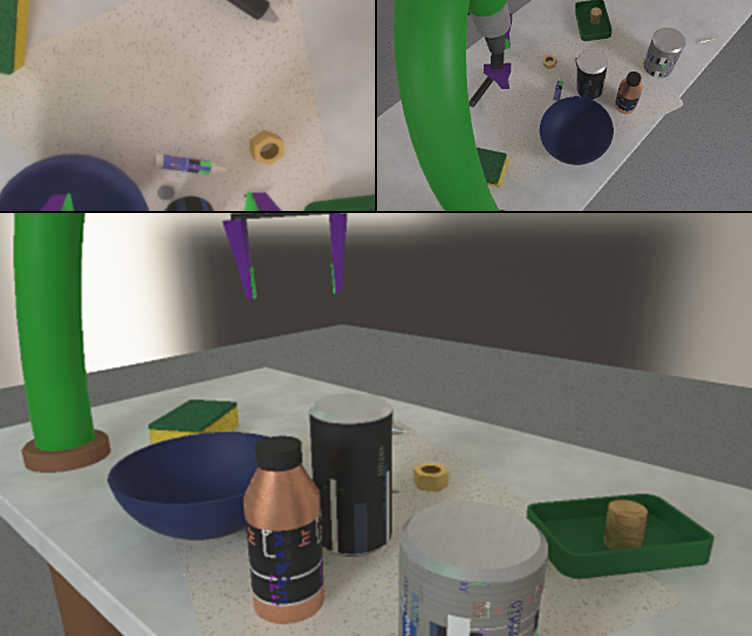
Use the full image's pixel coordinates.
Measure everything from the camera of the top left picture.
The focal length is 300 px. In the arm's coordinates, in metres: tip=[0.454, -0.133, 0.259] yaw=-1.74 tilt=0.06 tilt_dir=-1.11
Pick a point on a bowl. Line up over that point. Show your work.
Bowl: at (96, 208)
Going straight down, the gripper lands at: (145, 87)
Offset right in the image ≈ -0.064 m
Offset up in the image ≈ -0.150 m
Image right, in the arm's axes = (cos(yaw), sin(yaw)) = (cos(-1.74), sin(-1.74)) = (-0.168, -0.986)
Image up, in the arm's axes = (-sin(yaw), cos(yaw)) = (0.986, -0.168)
Move = offset right * image right + offset up * image up = -0.064 * (-0.168, -0.986) + (-0.150) * (0.986, -0.168) = (-0.137, 0.088) m
Target = tip + move = (0.454, -0.133) + (-0.137, 0.088) = (0.317, -0.045) m
Length of the move = sqrt((-0.137)^2 + 0.088^2) = 0.163 m
Lined up already (within 0.02 m)? 0.163 >= 0.02, so no
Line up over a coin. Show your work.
Coin: at (166, 191)
Going straight down, the gripper lands at: (145, 87)
Offset right in the image ≈ 0.021 m
Offset up in the image ≈ -0.131 m
Image right, in the arm's axes = (cos(yaw), sin(yaw)) = (cos(-1.74), sin(-1.74)) = (-0.168, -0.986)
Image up, in the arm's axes = (-sin(yaw), cos(yaw)) = (0.986, -0.168)
Move = offset right * image right + offset up * image up = 0.021 * (-0.168, -0.986) + (-0.131) * (0.986, -0.168) = (-0.133, 0.001) m
Target = tip + move = (0.454, -0.133) + (-0.133, 0.001) = (0.321, -0.132) m
Length of the move = sqrt((-0.133)^2 + 0.001^2) = 0.133 m
Lined up already (within 0.02 m)? 0.133 >= 0.02, so no
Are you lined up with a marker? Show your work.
Marker: at (187, 164)
Going straight down, the gripper lands at: (145, 87)
Offset right in the image ≈ 0.044 m
Offset up in the image ≈ -0.087 m
Image right, in the arm's axes = (cos(yaw), sin(yaw)) = (cos(-1.74), sin(-1.74)) = (-0.168, -0.986)
Image up, in the arm's axes = (-sin(yaw), cos(yaw)) = (0.986, -0.168)
Move = offset right * image right + offset up * image up = 0.044 * (-0.168, -0.986) + (-0.087) * (0.986, -0.168) = (-0.093, -0.029) m
Target = tip + move = (0.454, -0.133) + (-0.093, -0.029) = (0.361, -0.162) m
Length of the move = sqrt((-0.093)^2 + (-0.029)^2) = 0.097 m
Lined up (within 0.02 m)? 0.097 >= 0.02, so no
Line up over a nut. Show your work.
Nut: at (270, 153)
Going straight down, the gripper lands at: (145, 87)
Offset right in the image ≈ 0.140 m
Offset up in the image ≈ -0.079 m
Image right, in the arm's axes = (cos(yaw), sin(yaw)) = (cos(-1.74), sin(-1.74)) = (-0.168, -0.986)
Image up, in the arm's axes = (-sin(yaw), cos(yaw)) = (0.986, -0.168)
Move = offset right * image right + offset up * image up = 0.140 * (-0.168, -0.986) + (-0.079) * (0.986, -0.168) = (-0.101, -0.125) m
Target = tip + move = (0.454, -0.133) + (-0.101, -0.125) = (0.353, -0.258) m
Length of the move = sqrt((-0.101)^2 + (-0.125)^2) = 0.161 m
Lined up already (within 0.02 m)? 0.161 >= 0.02, so no
